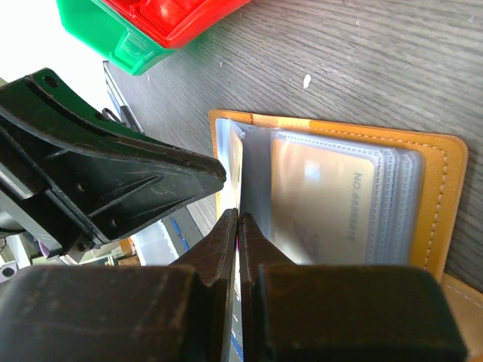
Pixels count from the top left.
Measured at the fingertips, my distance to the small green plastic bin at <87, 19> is 213 millimeters.
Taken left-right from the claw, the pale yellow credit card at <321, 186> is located 33 millimeters to the right.
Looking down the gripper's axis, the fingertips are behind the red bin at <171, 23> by 69 millimeters.
